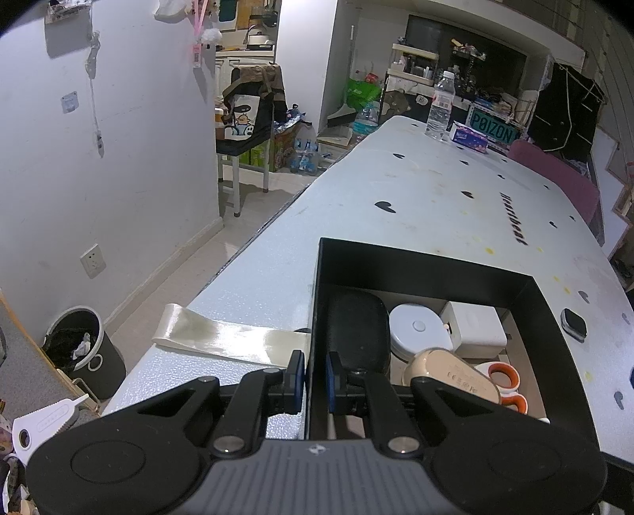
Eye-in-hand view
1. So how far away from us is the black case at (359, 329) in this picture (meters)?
About 0.199 meters.
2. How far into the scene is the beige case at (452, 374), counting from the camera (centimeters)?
Somewhere near 17.0 centimeters.
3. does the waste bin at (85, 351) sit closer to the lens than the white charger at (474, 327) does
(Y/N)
N
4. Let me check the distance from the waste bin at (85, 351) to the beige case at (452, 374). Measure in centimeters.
Estimated: 98.4 centimeters.
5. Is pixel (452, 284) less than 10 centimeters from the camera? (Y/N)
N
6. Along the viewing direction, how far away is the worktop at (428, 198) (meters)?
0.438 meters, roughly.
